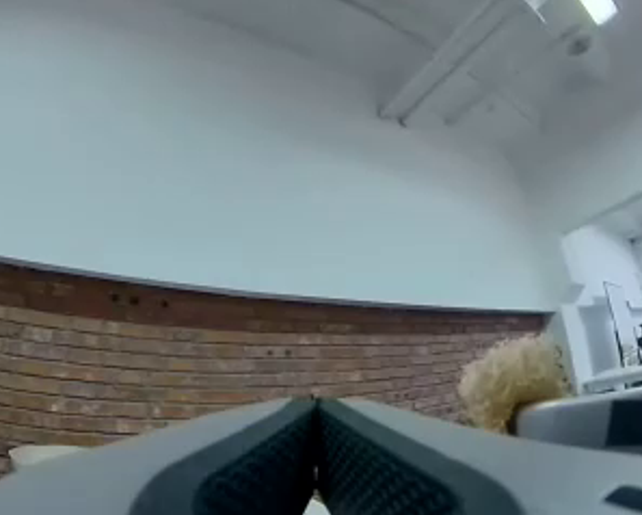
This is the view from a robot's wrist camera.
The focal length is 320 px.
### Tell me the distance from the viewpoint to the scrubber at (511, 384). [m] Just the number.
0.135

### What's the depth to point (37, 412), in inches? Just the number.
33.9

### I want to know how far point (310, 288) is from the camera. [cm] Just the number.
145.1

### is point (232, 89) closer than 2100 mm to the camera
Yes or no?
Yes.

